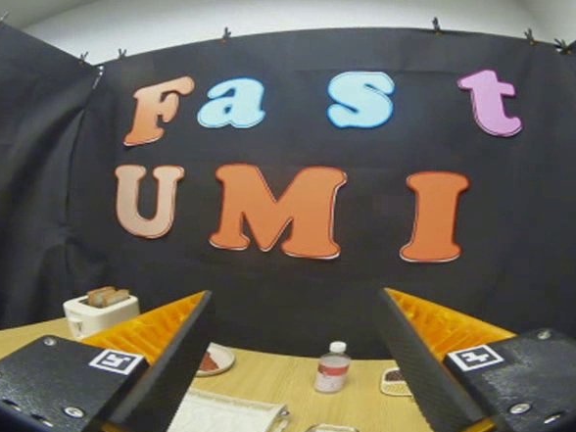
(1) Please compute the straight-line distance between the spot at pixel x=95, y=326 and the spot at pixel x=352, y=258. (in mm)
Solution: It comes to 623 mm.
(2) Please compute the straight-line distance between the spot at pixel x=133, y=255 and the wooden table at pixel x=357, y=418. (in mm)
Solution: It comes to 784 mm.
(3) Please compute the straight-line distance between the small bottle at pixel x=332, y=366 and the spot at pixel x=293, y=40. (in mm)
Solution: It comes to 964 mm.
(4) Please compute the straight-line distance between the spot at pixel x=322, y=265 and the spot at pixel x=385, y=373. (in mm)
Solution: It comes to 364 mm.
(5) depth from camera for the small bottle at pixel x=332, y=366
(in mm)
Solution: Maybe 631 mm.
(6) Estimate the camera's range to the wooden table at pixel x=357, y=418. (in mm)
Solution: Maybe 557 mm.
(7) Would you say the spot at pixel x=133, y=255 is behind the spot at pixel x=352, y=258, depth-wise, from the camera's view? Return a boolean.
Solution: true
(8) Say the depth of the spot at pixel x=293, y=40. (in mm)
Solution: Estimated at 782 mm.
